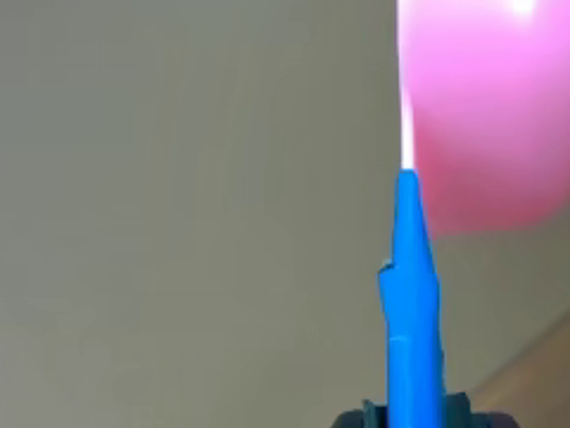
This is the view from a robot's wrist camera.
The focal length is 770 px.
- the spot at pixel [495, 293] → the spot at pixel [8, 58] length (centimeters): 40.6
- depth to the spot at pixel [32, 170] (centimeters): 50.0
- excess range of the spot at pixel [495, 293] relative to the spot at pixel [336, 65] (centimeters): 11.9
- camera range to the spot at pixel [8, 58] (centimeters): 47.2
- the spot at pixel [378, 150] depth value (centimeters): 55.7
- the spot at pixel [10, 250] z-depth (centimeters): 51.8
